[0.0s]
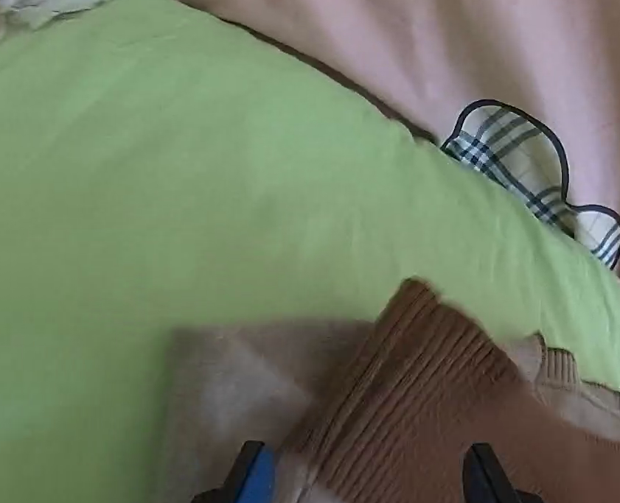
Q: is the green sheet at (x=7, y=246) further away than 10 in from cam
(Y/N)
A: N
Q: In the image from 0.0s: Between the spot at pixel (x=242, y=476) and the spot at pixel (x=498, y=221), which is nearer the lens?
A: the spot at pixel (x=242, y=476)
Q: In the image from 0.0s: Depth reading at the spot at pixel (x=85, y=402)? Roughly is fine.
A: 5 in
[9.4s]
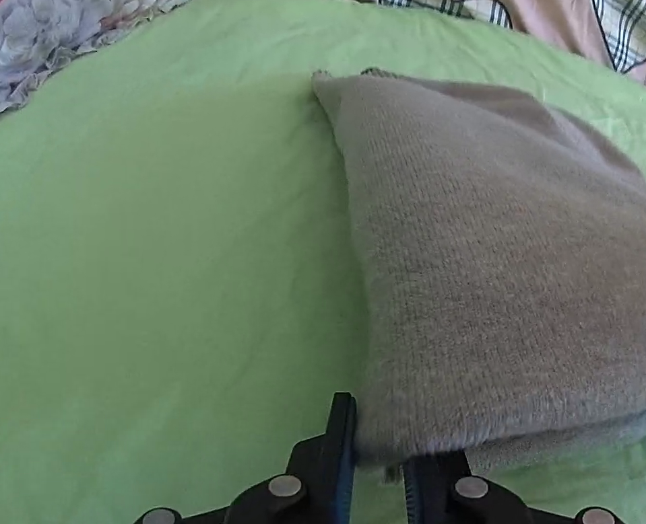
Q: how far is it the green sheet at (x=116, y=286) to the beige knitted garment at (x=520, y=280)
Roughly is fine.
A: 7 in
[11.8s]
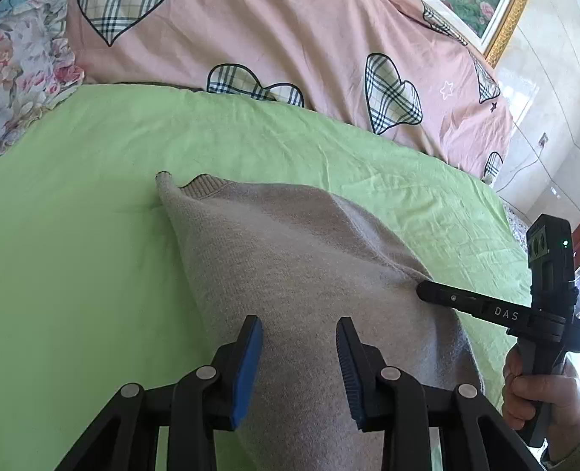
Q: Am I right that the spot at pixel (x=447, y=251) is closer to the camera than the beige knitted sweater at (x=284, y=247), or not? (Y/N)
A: N
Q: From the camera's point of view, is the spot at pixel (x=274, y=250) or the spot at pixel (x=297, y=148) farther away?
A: the spot at pixel (x=297, y=148)
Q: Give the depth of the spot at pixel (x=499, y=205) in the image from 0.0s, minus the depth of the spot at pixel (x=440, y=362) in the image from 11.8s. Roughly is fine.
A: 5 in
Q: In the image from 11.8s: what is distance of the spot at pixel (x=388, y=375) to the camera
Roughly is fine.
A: 3 in
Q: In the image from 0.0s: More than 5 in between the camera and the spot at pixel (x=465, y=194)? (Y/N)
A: Y
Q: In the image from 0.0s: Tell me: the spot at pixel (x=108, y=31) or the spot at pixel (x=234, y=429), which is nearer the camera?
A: the spot at pixel (x=234, y=429)
